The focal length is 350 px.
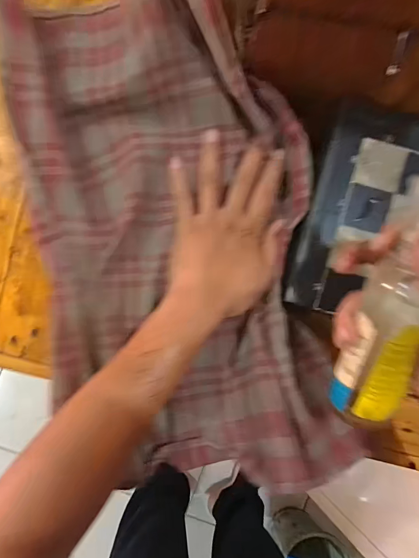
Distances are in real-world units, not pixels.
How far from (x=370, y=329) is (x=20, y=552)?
0.29m

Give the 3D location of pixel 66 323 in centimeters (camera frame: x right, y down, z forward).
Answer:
(-13.3, 4.2, 30.5)

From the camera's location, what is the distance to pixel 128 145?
36.2cm

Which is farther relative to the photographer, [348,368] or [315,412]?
[315,412]

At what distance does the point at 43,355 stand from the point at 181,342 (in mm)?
146

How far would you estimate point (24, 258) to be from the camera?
1.110 ft

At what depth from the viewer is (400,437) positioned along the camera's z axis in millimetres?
369

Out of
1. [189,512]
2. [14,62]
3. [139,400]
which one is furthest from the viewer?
[189,512]

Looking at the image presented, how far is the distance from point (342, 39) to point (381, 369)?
0.24m

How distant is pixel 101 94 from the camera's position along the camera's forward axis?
0.34 meters

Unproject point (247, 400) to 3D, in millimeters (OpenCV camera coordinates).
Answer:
(38, 128, 354)

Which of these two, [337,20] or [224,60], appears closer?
[337,20]

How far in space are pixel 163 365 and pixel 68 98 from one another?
10.58 inches

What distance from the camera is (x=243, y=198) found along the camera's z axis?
362 mm

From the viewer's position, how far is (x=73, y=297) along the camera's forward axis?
0.31 m

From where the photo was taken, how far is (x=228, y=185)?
365 mm

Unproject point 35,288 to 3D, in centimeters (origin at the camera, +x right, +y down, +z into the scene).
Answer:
(-17.8, 1.1, 33.6)

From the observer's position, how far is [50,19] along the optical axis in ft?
1.18

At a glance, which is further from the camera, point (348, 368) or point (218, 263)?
point (218, 263)

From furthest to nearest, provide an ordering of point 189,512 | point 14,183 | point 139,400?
1. point 189,512
2. point 14,183
3. point 139,400

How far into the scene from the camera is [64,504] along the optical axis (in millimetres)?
222

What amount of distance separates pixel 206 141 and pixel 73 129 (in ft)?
0.43

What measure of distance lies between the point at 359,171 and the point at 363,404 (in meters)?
0.20
